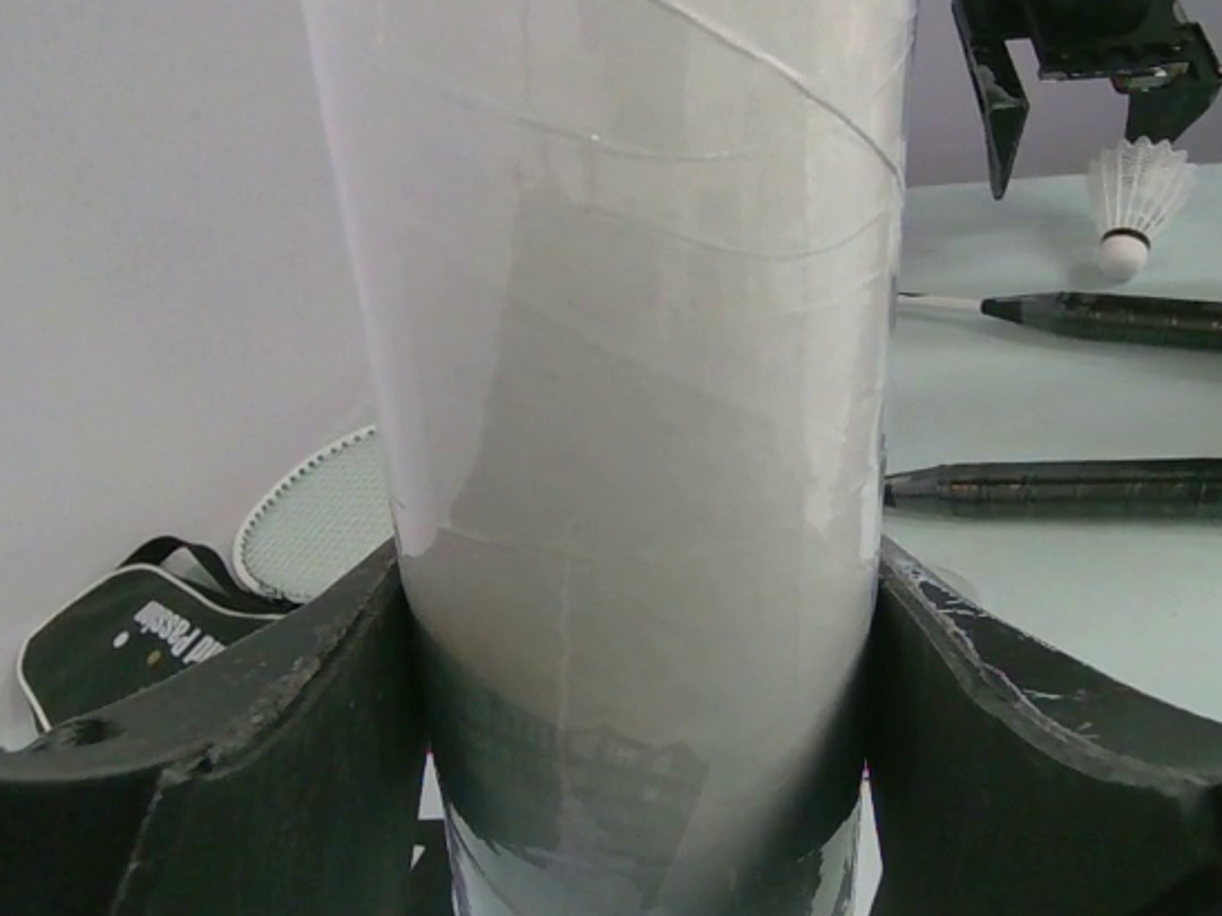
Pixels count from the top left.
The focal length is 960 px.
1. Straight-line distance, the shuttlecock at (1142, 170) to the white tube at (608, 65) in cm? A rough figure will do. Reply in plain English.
My estimate is 57 centimetres.
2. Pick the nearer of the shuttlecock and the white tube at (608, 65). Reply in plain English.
Going with the white tube.
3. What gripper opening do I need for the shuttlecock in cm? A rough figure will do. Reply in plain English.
Best guess: 5 centimetres.
